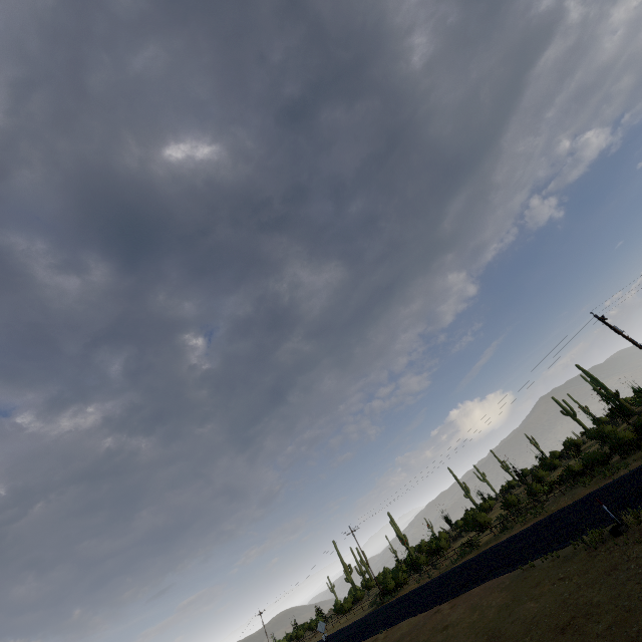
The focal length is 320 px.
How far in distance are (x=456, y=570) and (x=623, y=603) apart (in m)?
21.7

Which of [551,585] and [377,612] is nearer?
[551,585]

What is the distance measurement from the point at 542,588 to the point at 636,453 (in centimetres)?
1508

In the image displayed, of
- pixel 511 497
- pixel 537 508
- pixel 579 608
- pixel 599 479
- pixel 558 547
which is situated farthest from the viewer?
pixel 511 497

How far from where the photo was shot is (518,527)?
85.4 ft

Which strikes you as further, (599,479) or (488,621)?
(599,479)

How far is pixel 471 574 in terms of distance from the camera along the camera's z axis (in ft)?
70.1

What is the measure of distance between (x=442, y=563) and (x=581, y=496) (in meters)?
19.5

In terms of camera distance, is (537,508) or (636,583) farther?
(537,508)

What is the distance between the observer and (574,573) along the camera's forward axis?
39.0 feet

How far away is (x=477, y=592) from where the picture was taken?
17125 mm

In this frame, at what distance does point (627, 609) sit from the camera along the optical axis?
8.25 metres

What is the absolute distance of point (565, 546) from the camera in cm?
1462

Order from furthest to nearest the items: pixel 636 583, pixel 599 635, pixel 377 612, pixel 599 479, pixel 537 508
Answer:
pixel 377 612 → pixel 537 508 → pixel 599 479 → pixel 636 583 → pixel 599 635

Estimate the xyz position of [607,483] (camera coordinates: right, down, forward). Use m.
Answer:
(18.18, 10.28, 20.38)

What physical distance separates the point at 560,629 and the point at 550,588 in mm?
3249

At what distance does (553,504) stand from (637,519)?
15.8 m

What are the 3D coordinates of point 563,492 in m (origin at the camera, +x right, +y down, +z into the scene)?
(20.12, 14.20, 26.66)

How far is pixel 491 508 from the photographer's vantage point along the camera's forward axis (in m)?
51.9

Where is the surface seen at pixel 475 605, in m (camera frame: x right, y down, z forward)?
(7.53, 13.82, 15.60)

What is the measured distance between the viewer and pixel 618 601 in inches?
345

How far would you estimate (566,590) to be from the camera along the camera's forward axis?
11.2 m

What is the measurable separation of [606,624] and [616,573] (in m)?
2.64
